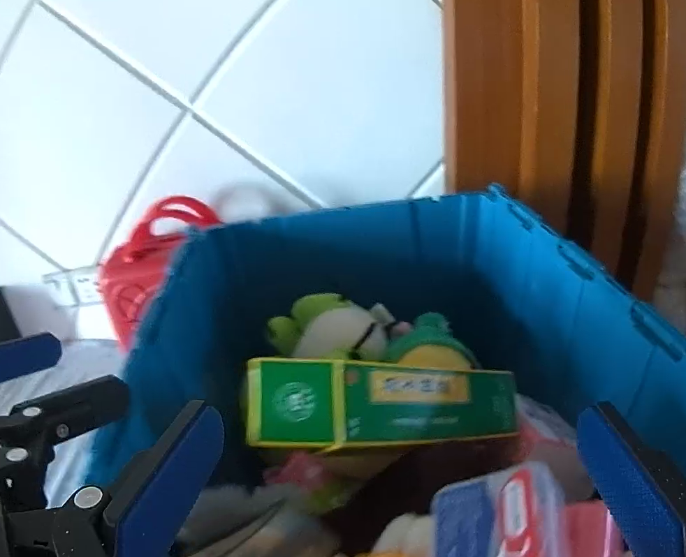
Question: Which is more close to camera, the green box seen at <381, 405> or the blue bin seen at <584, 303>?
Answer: The green box.

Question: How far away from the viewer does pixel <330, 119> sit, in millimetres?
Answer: 671 millimetres, roughly.

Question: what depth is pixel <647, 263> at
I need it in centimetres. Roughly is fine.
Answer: Around 70 centimetres.

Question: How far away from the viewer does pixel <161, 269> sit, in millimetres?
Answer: About 592 millimetres from the camera.

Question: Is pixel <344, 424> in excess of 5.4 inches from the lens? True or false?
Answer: true

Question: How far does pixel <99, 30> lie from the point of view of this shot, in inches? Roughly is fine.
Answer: 22 inches from the camera.

